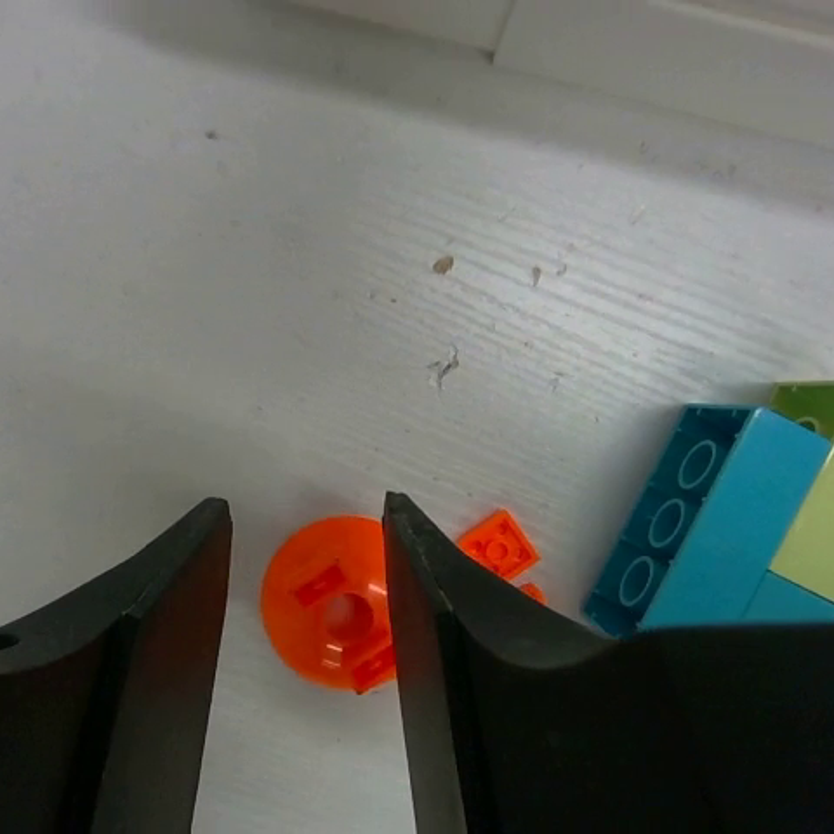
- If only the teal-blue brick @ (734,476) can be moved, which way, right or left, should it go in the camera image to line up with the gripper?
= left
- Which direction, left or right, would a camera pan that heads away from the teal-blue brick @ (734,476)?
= left
